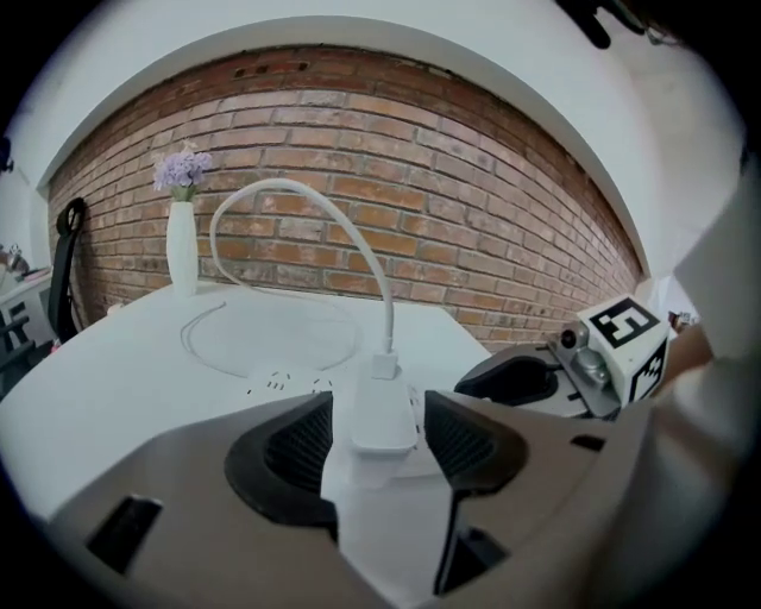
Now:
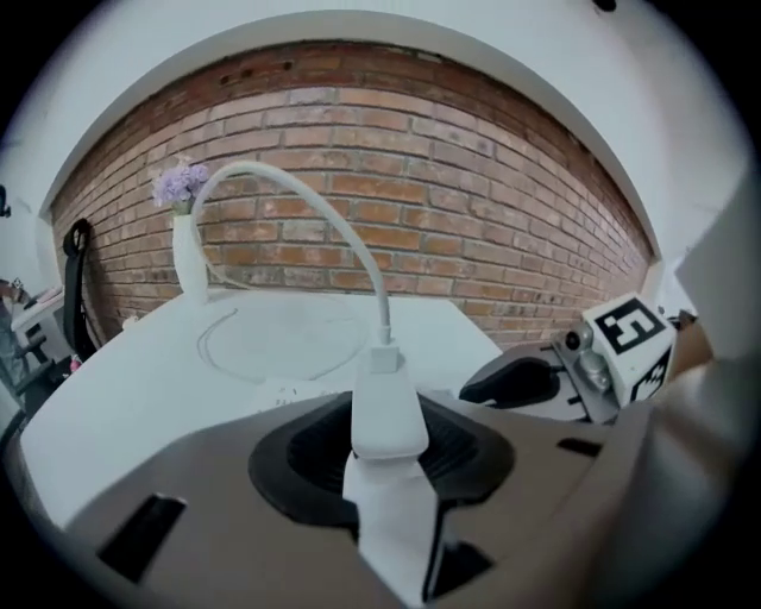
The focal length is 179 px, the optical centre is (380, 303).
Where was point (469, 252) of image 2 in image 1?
[463, 262]
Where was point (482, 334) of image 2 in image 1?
[475, 342]
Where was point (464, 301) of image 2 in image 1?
[456, 309]
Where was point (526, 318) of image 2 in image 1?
[516, 329]
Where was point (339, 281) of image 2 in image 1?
[332, 282]
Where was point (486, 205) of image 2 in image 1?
[483, 217]
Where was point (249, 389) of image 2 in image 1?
[232, 384]
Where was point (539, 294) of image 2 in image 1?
[530, 306]
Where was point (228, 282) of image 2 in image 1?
[220, 275]
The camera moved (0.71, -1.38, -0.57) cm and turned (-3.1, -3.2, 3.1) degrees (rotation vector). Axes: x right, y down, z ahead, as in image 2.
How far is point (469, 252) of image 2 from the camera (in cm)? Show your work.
In image 1: (463, 262)
Lens distortion: small
With the camera's turn undone = (463, 262) rotated by (3.1, 3.2, -3.1) degrees = (474, 245)
Shift in y = 245 - 252 = -7 px, too small to triangulate
Depth ≈ 48.4 cm
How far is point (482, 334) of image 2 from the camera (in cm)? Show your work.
In image 1: (475, 342)
Lens distortion: too large to triangulate
Depth ≈ 36.1 cm
